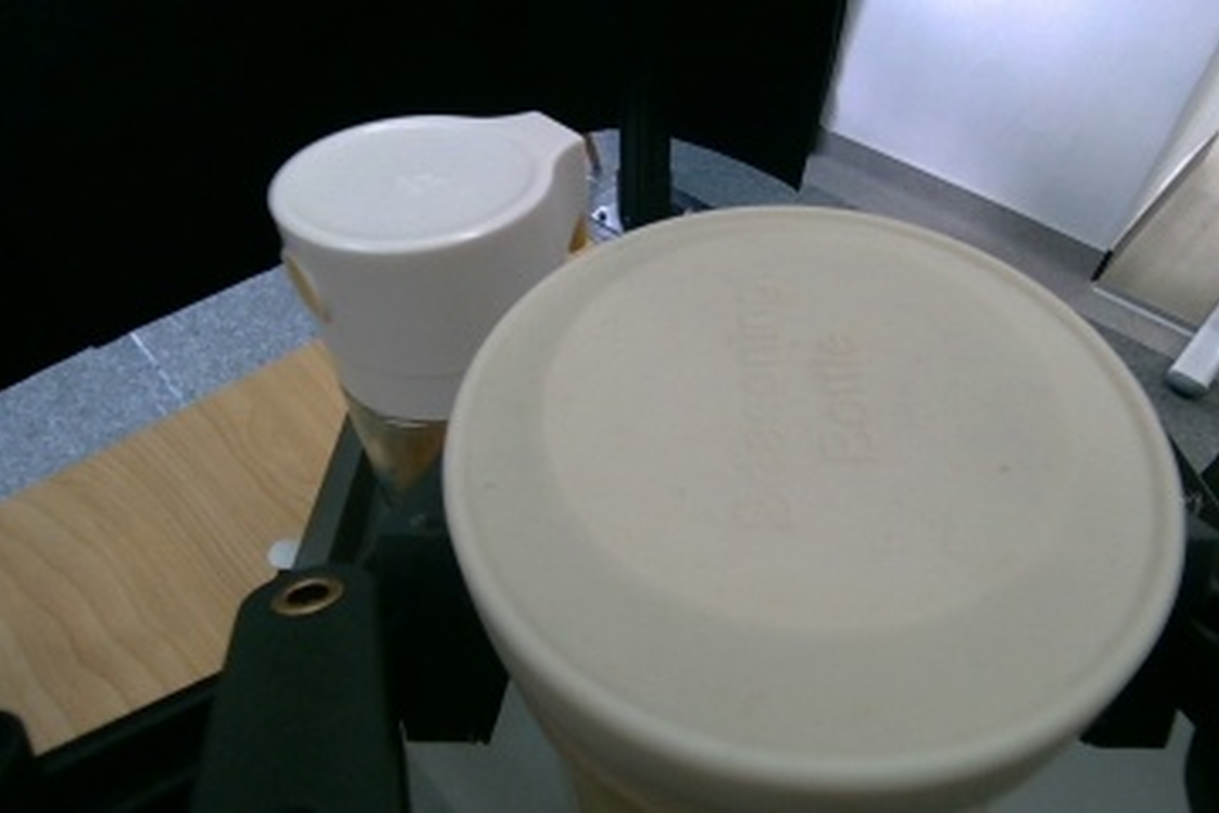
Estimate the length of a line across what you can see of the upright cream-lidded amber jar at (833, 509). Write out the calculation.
Real size: about 6.9 cm
Edge pixels: (448, 509), (1183, 509)
Size in the image = 1183 - 448 = 735 px
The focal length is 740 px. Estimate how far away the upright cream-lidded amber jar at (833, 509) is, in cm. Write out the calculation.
Distance from the camera = focal length * real size / size in the image = 740 * 6.9 / 735 = 6.9 cm
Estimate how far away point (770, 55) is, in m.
1.395
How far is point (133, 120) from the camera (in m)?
0.898
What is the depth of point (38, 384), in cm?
127.0
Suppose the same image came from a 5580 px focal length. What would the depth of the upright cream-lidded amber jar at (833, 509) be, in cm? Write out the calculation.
Distance from the camera = focal length * real size / size in the image = 5580 * 6.9 / 735 = 52.4 cm
